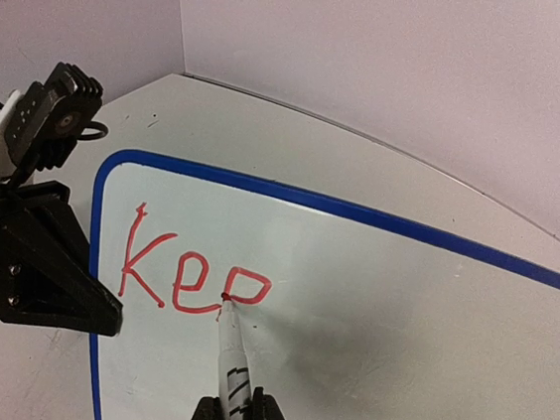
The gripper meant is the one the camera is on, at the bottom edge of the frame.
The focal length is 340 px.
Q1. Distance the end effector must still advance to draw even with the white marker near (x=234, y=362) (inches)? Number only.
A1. 0.6

